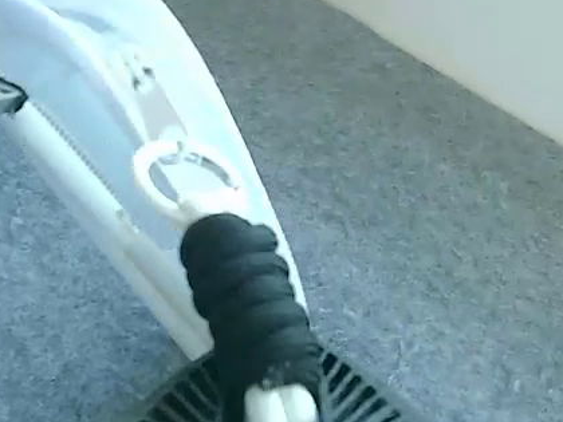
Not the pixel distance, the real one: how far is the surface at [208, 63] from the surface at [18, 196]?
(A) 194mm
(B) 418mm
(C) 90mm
A
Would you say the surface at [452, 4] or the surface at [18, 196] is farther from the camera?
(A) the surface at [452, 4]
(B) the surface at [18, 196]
A
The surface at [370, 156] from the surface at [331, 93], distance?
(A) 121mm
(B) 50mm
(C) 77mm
C
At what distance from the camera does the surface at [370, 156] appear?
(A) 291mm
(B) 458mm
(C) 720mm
B
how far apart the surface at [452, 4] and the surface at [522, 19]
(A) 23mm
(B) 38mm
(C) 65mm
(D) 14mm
C
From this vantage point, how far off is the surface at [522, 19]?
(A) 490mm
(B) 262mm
A
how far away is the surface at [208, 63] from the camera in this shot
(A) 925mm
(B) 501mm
B
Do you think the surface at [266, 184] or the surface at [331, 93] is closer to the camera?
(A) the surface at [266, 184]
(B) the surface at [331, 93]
A
